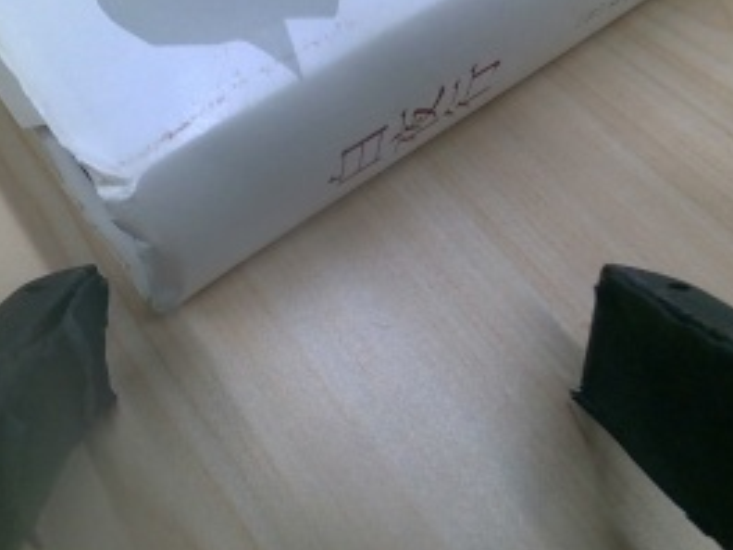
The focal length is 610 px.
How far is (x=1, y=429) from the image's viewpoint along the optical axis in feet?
0.192

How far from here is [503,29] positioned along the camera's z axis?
0.109 metres

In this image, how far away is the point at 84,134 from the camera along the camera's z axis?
2.76 inches

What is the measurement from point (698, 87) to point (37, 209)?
0.145 metres

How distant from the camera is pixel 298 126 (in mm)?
88

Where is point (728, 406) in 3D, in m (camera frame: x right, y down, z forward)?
(0.038, 0.014, 0.070)

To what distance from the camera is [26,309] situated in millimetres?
70

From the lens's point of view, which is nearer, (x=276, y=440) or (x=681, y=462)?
(x=681, y=462)

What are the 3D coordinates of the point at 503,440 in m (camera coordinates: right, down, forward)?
(0.022, 0.026, 0.101)

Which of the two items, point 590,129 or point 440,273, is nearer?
point 440,273

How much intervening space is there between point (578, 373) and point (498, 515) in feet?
0.093

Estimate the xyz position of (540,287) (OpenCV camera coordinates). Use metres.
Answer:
(0.031, 0.002, 0.115)

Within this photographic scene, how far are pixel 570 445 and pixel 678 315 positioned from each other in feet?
0.112

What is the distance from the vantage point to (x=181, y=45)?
0.076 metres

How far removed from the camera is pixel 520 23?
112mm

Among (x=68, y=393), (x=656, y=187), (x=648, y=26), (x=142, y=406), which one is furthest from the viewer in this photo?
(x=648, y=26)

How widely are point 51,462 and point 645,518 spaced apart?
8.6cm

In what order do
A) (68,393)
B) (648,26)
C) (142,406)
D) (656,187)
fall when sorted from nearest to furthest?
(68,393)
(142,406)
(656,187)
(648,26)

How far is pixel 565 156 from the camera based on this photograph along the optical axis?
0.130 metres

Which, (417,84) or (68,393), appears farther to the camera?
(417,84)

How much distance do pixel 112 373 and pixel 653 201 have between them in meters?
0.108

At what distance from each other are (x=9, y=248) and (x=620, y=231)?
117 mm

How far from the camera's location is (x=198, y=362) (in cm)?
10.2
